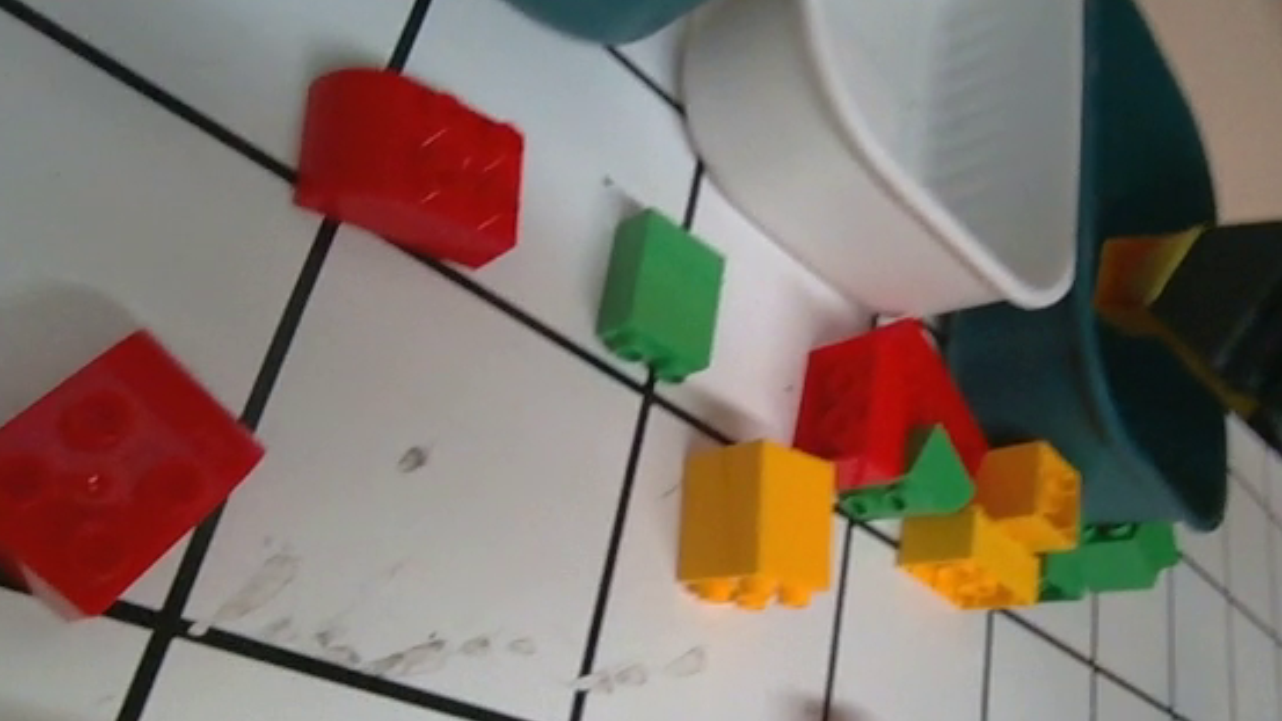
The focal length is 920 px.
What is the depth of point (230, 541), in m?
0.184
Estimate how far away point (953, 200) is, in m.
0.382
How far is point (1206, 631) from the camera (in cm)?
56.1
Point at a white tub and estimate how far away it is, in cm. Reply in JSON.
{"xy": [882, 96], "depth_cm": 38.7}
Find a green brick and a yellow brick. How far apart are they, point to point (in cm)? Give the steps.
Green brick: at (664, 279), depth ≈ 26.0 cm
Yellow brick: at (756, 499), depth ≈ 25.0 cm
Difference across the image ≈ 6.7 cm
Depth difference = 26.0 - 25.0 = 1.0 cm
Straight-line distance = √(difference across the image² + depth difference²) = √(6.7² + 1.0²) = 6.8 cm
